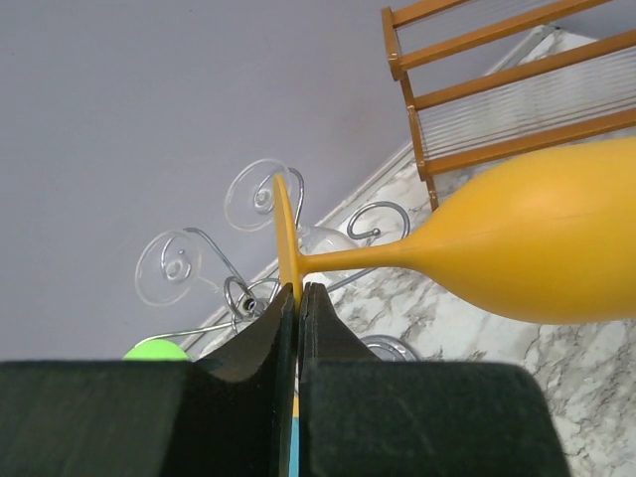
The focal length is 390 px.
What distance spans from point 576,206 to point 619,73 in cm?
68.5

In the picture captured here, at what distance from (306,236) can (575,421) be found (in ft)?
1.60

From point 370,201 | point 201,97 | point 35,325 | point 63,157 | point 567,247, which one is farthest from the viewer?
point 370,201

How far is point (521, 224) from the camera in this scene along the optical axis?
0.466 feet

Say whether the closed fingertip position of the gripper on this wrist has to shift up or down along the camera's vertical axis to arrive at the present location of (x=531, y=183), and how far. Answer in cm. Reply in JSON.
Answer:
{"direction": "up", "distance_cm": 4.1}

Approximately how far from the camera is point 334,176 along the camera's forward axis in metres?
0.71

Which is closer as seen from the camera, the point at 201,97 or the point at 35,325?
the point at 201,97

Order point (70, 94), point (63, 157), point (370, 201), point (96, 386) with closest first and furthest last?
point (96, 386) → point (70, 94) → point (63, 157) → point (370, 201)

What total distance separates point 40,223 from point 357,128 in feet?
1.58

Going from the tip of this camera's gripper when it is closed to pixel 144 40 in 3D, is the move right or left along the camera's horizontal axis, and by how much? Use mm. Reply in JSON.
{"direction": "left", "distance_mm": 187}

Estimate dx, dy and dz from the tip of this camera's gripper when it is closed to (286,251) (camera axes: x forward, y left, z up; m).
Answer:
(0.005, 0.007, 0.015)

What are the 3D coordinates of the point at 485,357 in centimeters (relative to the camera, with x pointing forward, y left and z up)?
(51.6, -21.8, -15.1)

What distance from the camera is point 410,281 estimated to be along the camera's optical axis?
24.02 inches

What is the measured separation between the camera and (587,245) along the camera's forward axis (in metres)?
0.13

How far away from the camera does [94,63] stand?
41.0cm

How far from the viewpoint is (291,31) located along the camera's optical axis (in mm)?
507

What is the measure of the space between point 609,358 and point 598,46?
0.39m

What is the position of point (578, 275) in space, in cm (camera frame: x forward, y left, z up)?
(13.7, -9.1, -1.1)

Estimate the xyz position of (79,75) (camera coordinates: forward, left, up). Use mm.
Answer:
(408, 257, 179)

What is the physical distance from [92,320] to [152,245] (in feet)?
0.50

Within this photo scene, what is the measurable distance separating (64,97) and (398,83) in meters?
0.49

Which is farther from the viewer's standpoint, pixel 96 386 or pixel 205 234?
pixel 205 234

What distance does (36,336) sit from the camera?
553mm

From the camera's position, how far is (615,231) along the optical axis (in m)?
0.13

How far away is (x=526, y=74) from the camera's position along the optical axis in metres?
0.52

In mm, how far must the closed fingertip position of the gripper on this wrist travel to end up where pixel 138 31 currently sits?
410

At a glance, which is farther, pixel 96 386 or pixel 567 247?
pixel 567 247
